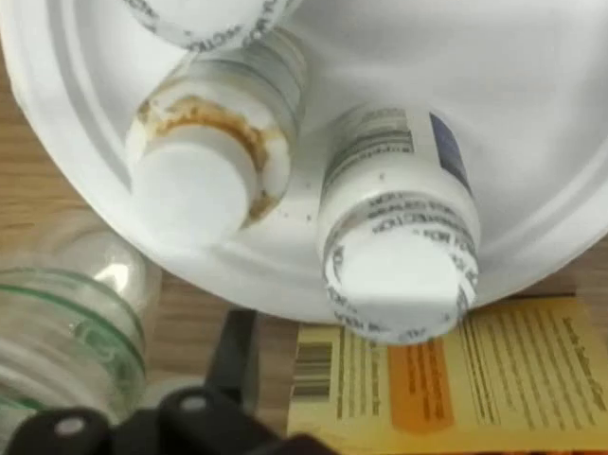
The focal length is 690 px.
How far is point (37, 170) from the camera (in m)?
0.263
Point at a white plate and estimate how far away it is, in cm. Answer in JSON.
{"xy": [524, 9], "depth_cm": 22.0}
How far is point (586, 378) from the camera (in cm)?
23.0
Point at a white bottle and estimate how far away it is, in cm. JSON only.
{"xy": [398, 238], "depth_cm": 16.9}
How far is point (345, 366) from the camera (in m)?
0.249
